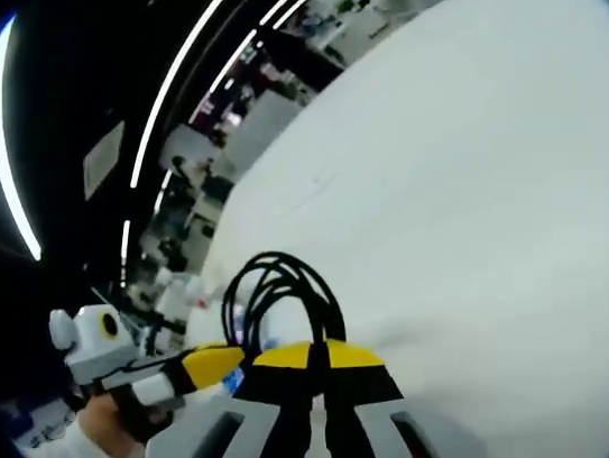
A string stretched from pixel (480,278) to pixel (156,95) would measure 505 cm.
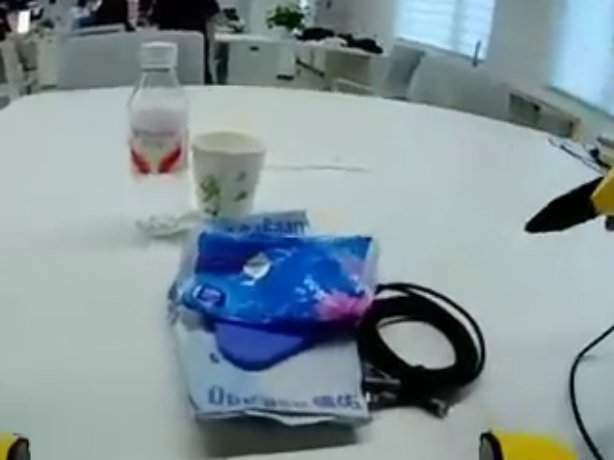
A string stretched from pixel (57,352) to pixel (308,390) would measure 17 cm.
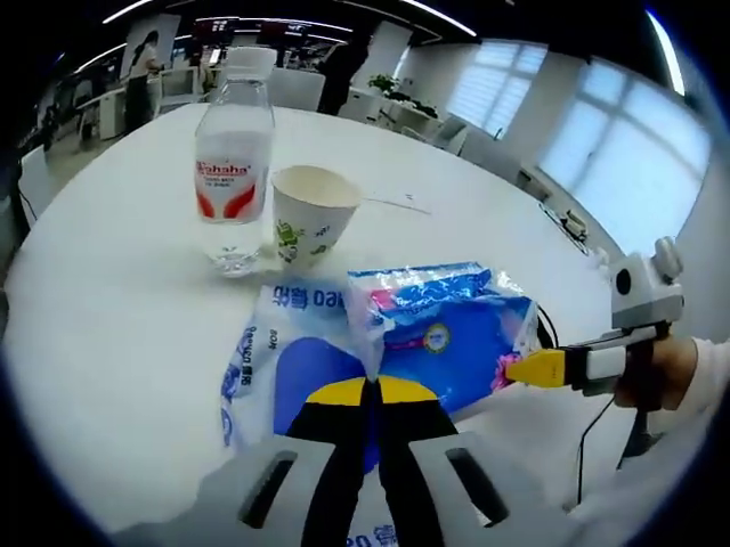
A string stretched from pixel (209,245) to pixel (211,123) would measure 10 cm.
